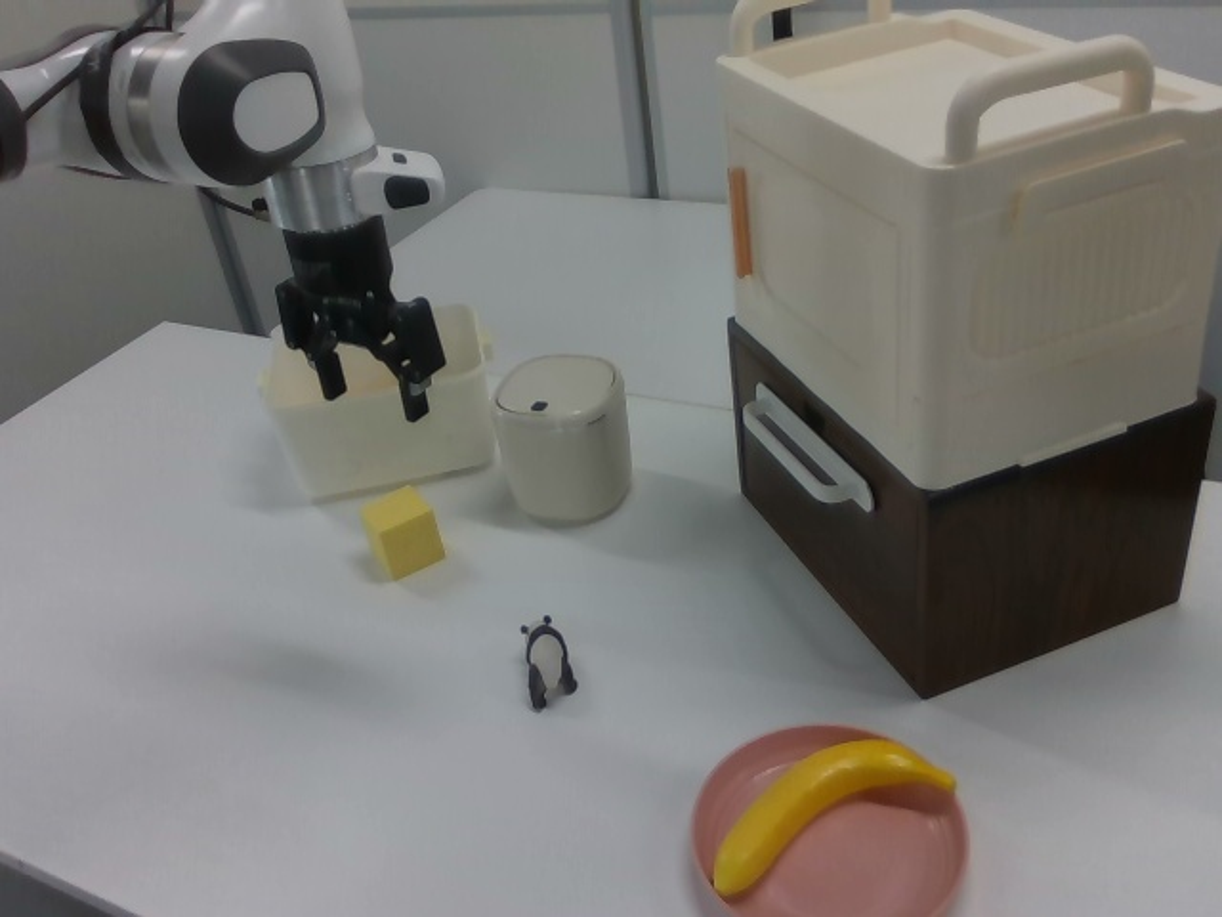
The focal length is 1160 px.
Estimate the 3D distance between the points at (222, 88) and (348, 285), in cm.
19.0
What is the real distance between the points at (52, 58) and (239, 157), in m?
0.147
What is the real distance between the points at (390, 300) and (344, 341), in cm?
5.8
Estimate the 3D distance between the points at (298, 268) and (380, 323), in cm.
7.3
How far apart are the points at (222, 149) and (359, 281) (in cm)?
16.8
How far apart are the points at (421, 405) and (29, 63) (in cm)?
35.5
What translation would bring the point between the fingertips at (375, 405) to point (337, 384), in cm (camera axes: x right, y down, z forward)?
-3.6, -1.9, 1.8
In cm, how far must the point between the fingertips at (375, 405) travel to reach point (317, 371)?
5.6
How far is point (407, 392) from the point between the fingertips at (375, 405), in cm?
5.7
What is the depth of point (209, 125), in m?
0.711
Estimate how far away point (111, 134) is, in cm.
74.0
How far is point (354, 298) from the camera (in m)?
0.891
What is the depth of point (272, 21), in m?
0.747
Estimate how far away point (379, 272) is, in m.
0.878
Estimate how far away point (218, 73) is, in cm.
70.7
